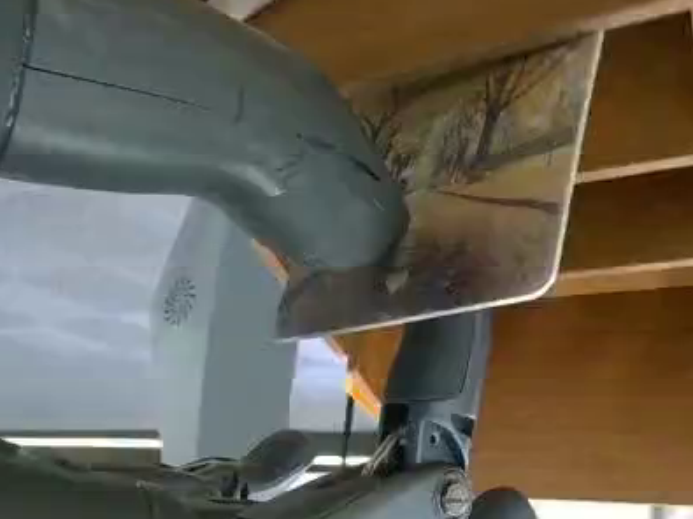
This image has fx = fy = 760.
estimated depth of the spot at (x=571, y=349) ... 9 inches
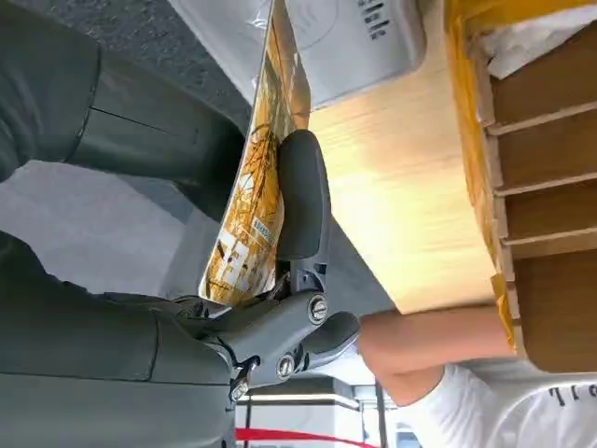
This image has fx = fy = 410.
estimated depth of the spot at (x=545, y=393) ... 26 inches
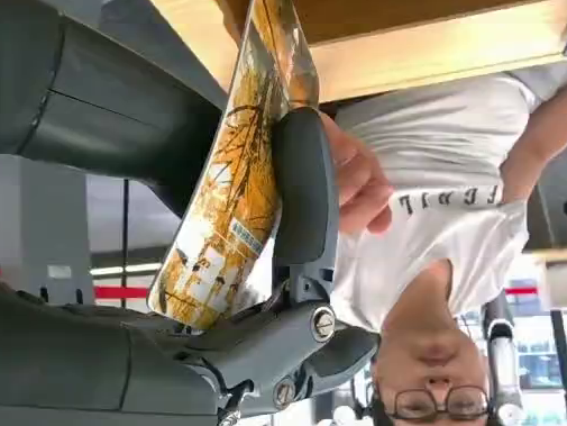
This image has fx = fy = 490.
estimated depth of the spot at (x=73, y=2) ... 54 inches
